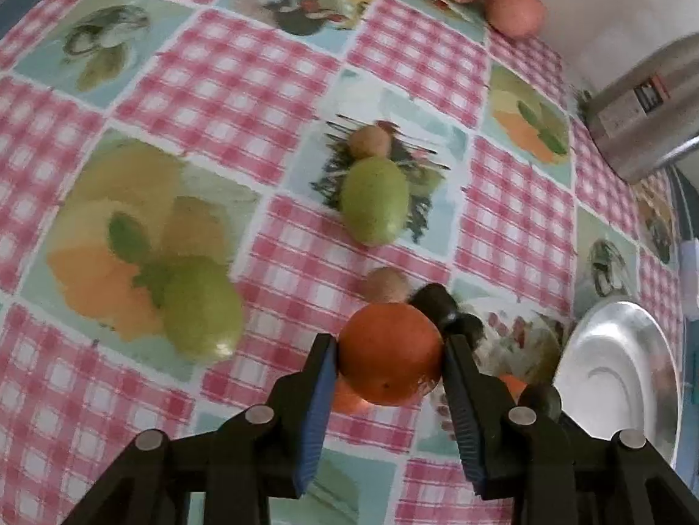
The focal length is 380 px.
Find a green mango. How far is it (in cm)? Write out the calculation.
Position in the image: (373, 202)
Edges: (374, 157), (374, 245)
Size in the image = 245 - 157 = 88 px
Physical size ~ 4.9 cm
Depth = focal length * physical size / size in the image = 380 * 4.9 / 88 = 21.2 cm
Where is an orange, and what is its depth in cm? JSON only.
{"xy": [391, 351], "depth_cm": 11.0}
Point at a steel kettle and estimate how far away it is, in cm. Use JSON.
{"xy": [685, 95], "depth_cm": 28.5}
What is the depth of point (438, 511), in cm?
18.8
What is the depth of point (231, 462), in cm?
6.1
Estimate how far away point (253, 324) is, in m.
0.185
